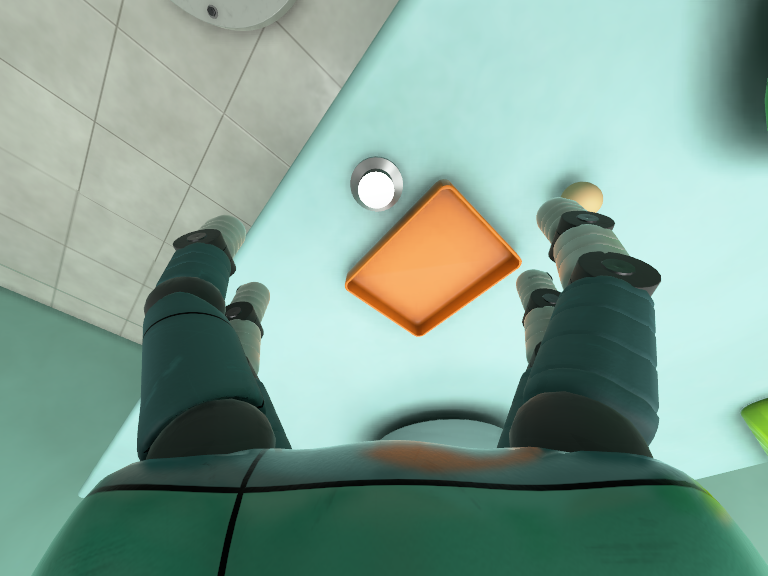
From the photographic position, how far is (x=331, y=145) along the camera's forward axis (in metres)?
0.25

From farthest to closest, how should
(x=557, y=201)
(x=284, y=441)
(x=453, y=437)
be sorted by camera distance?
1. (x=453, y=437)
2. (x=557, y=201)
3. (x=284, y=441)

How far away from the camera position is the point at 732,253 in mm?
320

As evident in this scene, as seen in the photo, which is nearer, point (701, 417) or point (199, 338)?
point (199, 338)

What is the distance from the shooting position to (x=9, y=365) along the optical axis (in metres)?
1.15

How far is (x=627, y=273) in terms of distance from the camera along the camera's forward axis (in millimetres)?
68

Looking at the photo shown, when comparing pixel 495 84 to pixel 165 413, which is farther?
pixel 495 84

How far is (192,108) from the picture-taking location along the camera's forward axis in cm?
86.0

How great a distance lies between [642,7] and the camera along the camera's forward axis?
200mm

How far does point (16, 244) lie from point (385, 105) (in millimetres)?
1779

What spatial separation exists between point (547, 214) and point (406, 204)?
0.19 m

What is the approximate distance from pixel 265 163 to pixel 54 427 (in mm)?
1385

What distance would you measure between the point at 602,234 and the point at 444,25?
0.22 metres

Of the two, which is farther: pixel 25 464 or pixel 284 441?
pixel 25 464

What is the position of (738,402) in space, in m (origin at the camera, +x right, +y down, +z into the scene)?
(0.649, 0.210, 0.504)

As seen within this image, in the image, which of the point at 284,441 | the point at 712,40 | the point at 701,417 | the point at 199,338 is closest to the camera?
the point at 199,338

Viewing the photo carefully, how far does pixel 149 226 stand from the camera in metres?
1.09

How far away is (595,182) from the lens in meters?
0.27

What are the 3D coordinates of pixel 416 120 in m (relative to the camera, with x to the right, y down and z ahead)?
(0.029, -0.147, 0.242)

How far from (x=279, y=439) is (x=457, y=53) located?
10.97 inches

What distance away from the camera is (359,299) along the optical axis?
363 mm

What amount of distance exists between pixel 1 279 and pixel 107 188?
83.2 centimetres

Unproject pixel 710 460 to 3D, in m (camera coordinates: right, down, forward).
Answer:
(0.770, 0.407, 0.650)
